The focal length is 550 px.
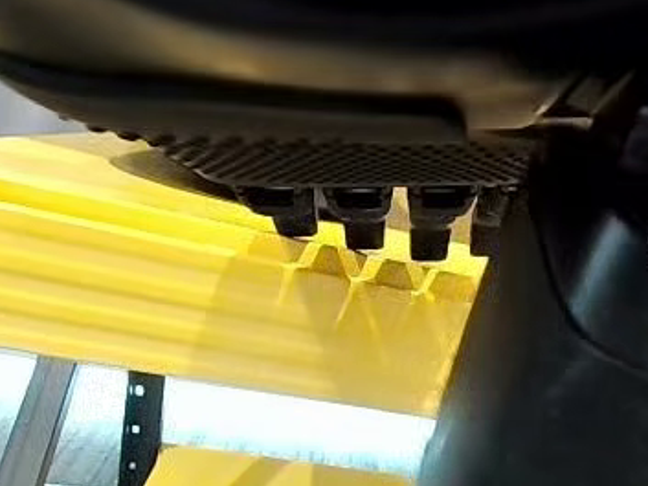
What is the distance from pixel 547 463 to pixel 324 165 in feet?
0.17

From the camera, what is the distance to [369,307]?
157 millimetres

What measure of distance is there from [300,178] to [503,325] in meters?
0.04

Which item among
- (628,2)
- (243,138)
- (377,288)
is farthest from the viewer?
(377,288)

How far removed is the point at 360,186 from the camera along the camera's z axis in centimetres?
9.5

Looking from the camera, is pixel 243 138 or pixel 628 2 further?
pixel 243 138

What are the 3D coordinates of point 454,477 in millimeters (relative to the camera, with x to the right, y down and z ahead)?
(18, 33, 73)

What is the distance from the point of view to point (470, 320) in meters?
0.08

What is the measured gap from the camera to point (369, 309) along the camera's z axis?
15.7 centimetres

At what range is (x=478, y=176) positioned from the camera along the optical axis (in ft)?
0.26

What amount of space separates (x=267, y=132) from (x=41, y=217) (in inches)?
4.46

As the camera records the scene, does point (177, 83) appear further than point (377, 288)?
No

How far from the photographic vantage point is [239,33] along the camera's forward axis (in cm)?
5.5

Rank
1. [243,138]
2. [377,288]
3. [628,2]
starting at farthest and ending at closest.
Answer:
1. [377,288]
2. [243,138]
3. [628,2]

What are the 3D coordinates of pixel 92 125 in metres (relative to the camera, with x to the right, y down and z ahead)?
(-0.025, -0.013, 0.068)

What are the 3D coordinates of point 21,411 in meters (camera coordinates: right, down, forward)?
(-0.255, 0.146, 0.503)

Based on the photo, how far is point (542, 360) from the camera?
6.2 cm

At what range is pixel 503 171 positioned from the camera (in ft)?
0.25

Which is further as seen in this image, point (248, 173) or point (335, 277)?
point (335, 277)

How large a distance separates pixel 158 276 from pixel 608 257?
128 millimetres

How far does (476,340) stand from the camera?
0.239ft
